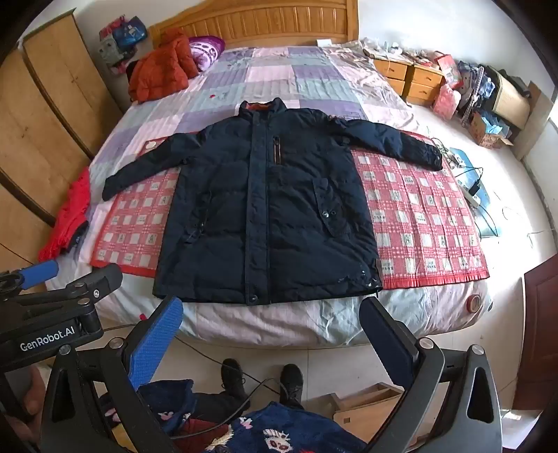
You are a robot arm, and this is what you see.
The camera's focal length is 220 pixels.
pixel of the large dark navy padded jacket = (264, 216)
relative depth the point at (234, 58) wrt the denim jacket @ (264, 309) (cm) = can't see any denim jacket
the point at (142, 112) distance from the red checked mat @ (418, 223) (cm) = 172.2
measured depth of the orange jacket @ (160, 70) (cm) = 108.2
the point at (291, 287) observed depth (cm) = 47.8
